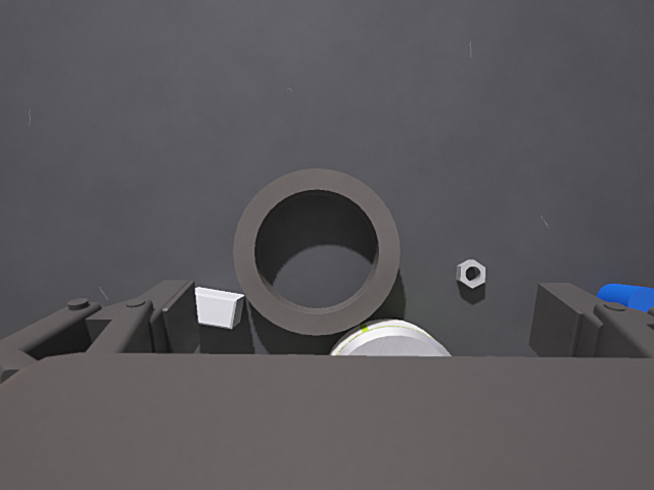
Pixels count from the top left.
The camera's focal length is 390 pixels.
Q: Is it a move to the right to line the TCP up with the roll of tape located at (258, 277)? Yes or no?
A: no
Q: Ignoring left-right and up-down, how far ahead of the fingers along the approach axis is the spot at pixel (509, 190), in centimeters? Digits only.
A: 15.1
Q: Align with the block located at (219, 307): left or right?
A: left
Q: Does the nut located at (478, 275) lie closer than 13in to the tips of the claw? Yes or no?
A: yes
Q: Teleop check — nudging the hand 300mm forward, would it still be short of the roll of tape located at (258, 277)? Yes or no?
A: no
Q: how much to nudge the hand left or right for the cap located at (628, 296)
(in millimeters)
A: right by 169
